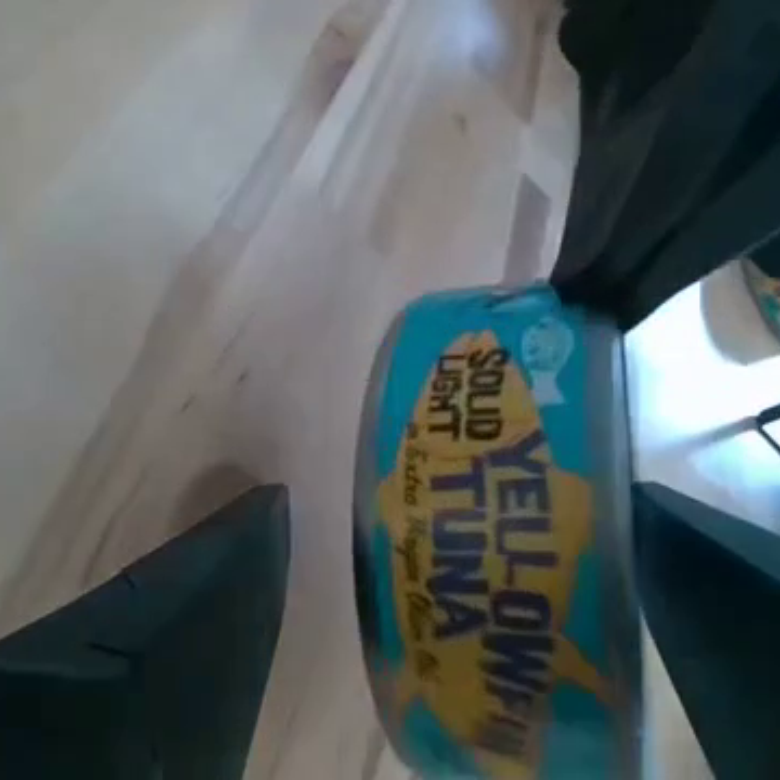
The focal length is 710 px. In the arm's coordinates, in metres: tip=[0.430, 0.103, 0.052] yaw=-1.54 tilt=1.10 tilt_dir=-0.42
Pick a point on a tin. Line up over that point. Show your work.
Tin: pixel (508, 566)
Going straight down, the gripper lands at: (469, 508)
Gap right in the image ≈ -0.008 m (measured in the arm's xy plane; from this camera angle, the point appears right of the landing spot)
Gap up in the image ≈ -0.016 m
Image right, in the arm's axes = (cos(yaw), sin(yaw)) = (cos(-1.54), sin(-1.54)) = (0.031, -1.000)
Image up, in the arm's axes = (-sin(yaw), cos(yaw)) = (1.000, 0.031)
Move = gap right × image right + gap up × image up = -0.008 × (0.031, -1.000) + (-0.016) × (1.000, 0.031) = (-0.016, 0.008) m
New position = tip + move = (0.430, 0.103) + (-0.016, 0.008) = (0.414, 0.111) m
Length of the move = √((-0.016)² + 0.008²) = 0.018 m
Already lined up (within 0.02 m)? 0.018 < 0.02, so yes
